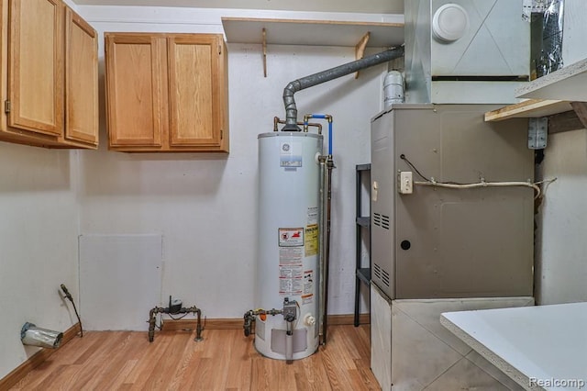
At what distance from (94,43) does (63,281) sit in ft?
5.49

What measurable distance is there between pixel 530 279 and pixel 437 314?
51cm

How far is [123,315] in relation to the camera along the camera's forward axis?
2545mm

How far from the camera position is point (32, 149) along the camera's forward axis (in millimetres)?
2098

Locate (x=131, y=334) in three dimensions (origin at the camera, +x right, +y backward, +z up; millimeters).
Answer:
(-1221, -2496, -1048)

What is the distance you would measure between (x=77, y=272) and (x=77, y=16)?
1.77 m

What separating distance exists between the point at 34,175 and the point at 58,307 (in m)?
0.93

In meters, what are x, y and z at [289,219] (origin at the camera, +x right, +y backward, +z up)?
(-0.03, -2.13, -0.16)

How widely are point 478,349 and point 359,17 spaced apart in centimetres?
242

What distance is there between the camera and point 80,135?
2062 millimetres

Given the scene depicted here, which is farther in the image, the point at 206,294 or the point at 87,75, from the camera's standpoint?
the point at 206,294

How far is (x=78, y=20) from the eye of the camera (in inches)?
80.4

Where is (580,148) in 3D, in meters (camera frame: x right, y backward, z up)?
(1.28, -1.48, 0.21)

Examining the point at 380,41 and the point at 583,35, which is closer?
the point at 583,35

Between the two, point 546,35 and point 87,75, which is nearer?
point 546,35

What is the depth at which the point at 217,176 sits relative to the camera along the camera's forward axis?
258 centimetres

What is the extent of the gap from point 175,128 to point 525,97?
2.00 meters

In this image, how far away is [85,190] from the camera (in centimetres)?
255

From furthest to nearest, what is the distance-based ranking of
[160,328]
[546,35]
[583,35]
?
1. [160,328]
2. [546,35]
3. [583,35]

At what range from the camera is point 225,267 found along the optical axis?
2.61 m

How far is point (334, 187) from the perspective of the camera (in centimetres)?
265

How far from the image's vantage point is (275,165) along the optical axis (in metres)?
2.13

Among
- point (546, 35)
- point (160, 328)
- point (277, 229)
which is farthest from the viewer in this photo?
point (160, 328)
